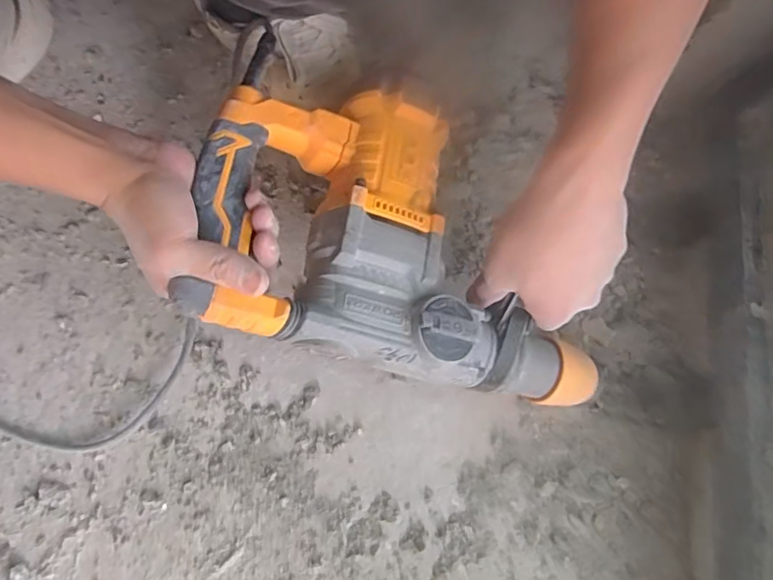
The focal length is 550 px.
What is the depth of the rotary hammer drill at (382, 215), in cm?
45.8
